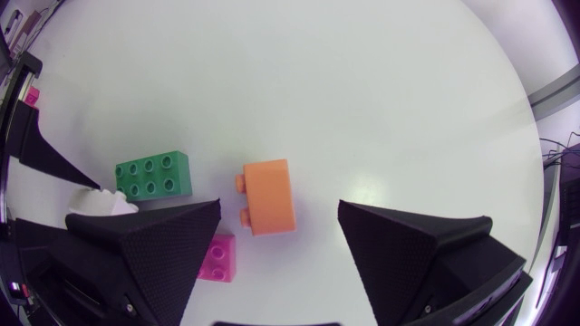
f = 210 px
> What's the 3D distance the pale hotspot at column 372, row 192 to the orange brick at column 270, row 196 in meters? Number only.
0.099
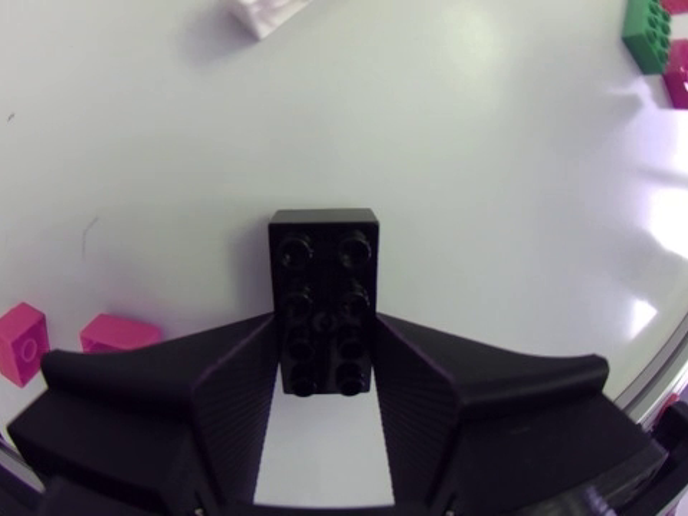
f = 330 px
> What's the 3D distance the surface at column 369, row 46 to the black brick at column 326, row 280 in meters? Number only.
0.083
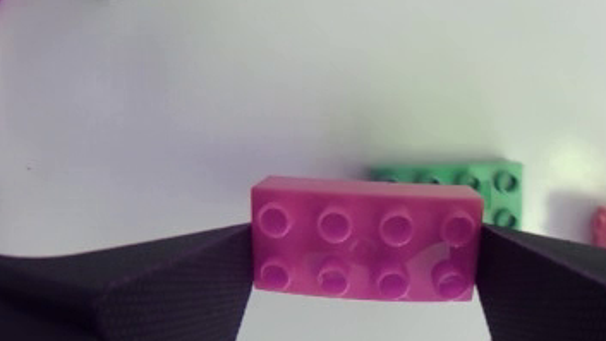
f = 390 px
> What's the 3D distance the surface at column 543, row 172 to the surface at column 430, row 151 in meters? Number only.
0.056
